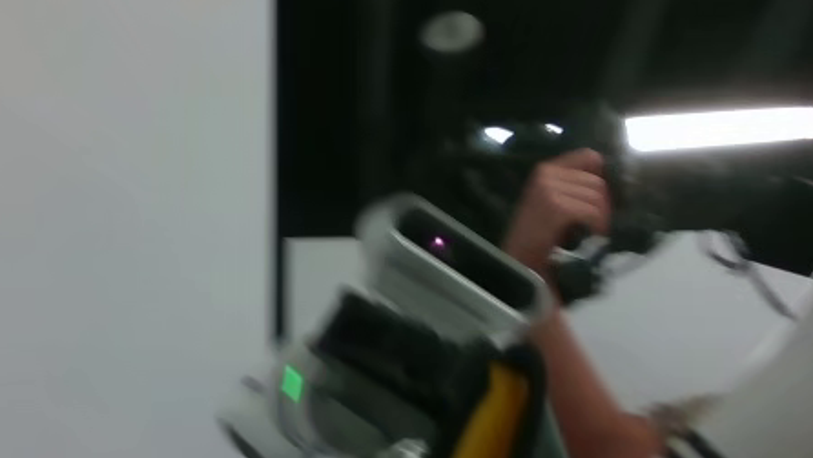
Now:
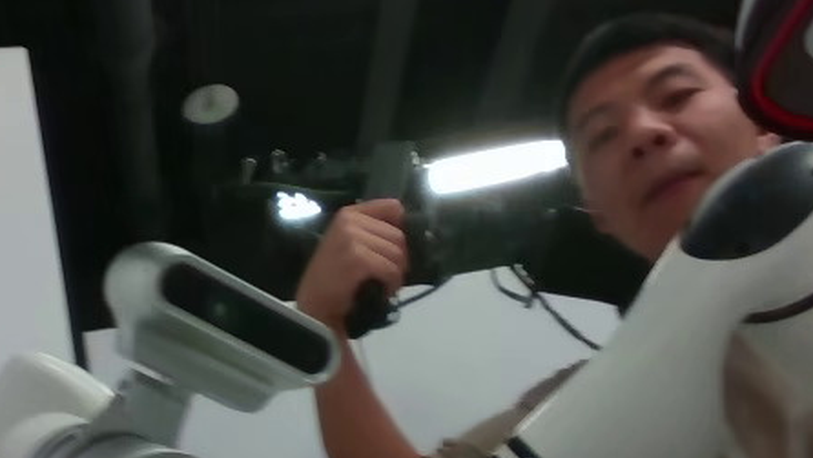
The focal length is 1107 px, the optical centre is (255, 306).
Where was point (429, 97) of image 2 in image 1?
[686, 48]
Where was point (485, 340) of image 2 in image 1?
[690, 304]
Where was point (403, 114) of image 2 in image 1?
[655, 62]
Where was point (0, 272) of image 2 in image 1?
[219, 171]
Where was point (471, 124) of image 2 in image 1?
[728, 82]
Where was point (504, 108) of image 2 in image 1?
[768, 68]
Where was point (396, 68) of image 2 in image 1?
[655, 13]
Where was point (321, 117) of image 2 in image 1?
[566, 57]
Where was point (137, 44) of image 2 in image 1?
out of view
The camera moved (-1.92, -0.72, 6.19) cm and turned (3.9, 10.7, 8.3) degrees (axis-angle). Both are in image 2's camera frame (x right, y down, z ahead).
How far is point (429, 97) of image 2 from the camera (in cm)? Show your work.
Same point in image 1: (686, 48)
Lens distortion: small
Corrected for the turn = (686, 48) rotated by (-3.9, -10.7, -8.3) degrees = (425, 96)
Parallax in x = 425 - 429 = -4 px, too small to triangulate
Depth ≈ 420.6 cm
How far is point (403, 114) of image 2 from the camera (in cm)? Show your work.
Same point in image 1: (655, 62)
Lens distortion: small
Corrected for the turn = (655, 62) rotated by (-3.9, -10.7, -8.3) degrees = (399, 112)
Parallax in x = 399 - 403 = -4 px, too small to triangulate
Depth ≈ 426.6 cm
